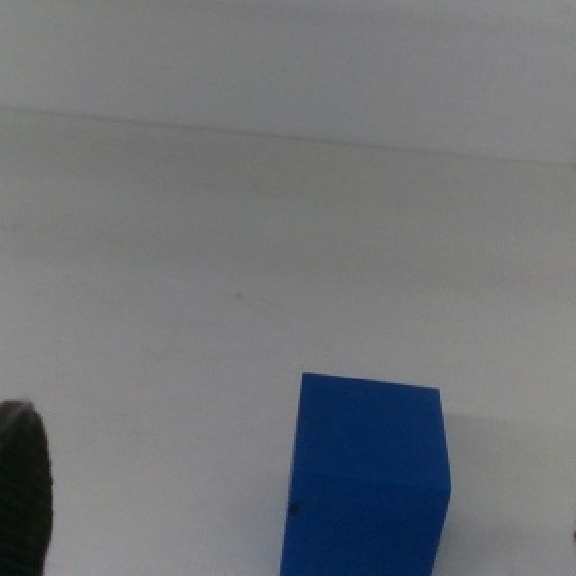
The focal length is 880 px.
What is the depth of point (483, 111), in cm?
63.8
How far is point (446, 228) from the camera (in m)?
0.539
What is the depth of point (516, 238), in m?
0.535
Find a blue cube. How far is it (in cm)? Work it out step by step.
Location: (372, 477)
Edges: (293, 473), (447, 490)
Span in pixels = √((447 − 293)² + (490 − 473)²) = 155 px
Real span ≈ 4.6 cm
Distance from the camera = focal length × real span / span in pixels = 880 × 4.6 / 155 = 26.1 cm
